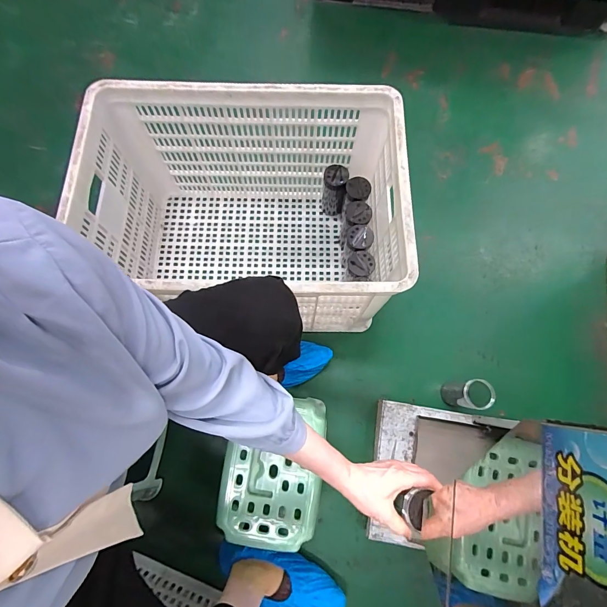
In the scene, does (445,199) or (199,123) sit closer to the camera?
(199,123)

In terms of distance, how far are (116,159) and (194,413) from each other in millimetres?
574

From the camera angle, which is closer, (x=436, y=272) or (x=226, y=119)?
(x=226, y=119)

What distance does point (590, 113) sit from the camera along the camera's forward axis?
101.3cm

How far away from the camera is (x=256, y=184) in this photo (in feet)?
3.012

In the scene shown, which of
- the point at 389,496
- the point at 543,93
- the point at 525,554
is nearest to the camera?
the point at 389,496

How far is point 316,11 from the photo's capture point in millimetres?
1063

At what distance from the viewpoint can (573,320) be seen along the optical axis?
863mm

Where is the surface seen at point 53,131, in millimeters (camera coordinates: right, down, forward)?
(-784, -540, 1065)

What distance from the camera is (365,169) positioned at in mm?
835

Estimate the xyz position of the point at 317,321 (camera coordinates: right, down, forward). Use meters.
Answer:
(0.033, 0.043, 0.789)

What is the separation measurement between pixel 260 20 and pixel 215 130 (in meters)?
0.609

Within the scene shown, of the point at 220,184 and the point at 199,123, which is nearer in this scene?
the point at 199,123

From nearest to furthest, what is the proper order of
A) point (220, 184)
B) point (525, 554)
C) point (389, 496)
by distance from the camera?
point (389, 496) → point (525, 554) → point (220, 184)

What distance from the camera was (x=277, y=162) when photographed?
2.739 ft

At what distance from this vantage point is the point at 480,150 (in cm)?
101.1

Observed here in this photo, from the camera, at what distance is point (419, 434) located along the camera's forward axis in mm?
777

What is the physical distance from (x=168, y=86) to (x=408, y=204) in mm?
491

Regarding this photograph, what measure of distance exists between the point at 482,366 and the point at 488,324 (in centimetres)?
11.3

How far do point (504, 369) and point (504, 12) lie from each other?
1098 millimetres

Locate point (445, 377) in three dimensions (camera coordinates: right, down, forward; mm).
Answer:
(357, 187, 854)

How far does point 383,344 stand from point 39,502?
0.758 meters

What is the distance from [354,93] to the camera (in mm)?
652
